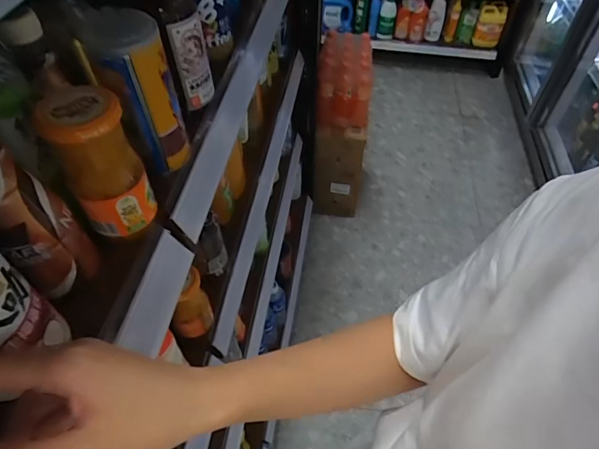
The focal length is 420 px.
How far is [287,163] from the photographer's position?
4.567ft

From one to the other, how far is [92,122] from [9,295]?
0.402 ft

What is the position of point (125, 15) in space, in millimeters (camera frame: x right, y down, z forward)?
(-150, -182, 380)

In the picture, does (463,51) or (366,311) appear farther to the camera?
(463,51)

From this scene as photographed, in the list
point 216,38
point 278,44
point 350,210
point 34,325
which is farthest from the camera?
point 350,210

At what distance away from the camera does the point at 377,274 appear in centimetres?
166.7

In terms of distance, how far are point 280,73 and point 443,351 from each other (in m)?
0.957

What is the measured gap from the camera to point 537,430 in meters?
0.200

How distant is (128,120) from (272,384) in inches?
10.50

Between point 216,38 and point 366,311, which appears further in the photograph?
point 366,311

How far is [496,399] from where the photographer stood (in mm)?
223

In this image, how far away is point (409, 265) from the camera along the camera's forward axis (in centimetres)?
169.1

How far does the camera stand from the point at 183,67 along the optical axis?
0.458 meters

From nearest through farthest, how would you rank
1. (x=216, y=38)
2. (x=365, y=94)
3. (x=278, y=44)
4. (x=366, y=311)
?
(x=216, y=38) < (x=278, y=44) < (x=365, y=94) < (x=366, y=311)

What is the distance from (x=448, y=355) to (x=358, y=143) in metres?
1.295

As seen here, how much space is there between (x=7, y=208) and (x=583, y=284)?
0.344 meters

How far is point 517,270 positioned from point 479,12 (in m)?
2.113

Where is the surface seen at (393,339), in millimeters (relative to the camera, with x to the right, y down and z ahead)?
(82, 100, 363)

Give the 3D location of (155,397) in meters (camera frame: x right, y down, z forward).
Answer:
(-0.080, 0.097, 0.244)

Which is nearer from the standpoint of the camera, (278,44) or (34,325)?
(34,325)

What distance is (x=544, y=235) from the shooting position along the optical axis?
24.4cm

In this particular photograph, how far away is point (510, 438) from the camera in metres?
0.209

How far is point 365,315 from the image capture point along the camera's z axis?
1537 millimetres
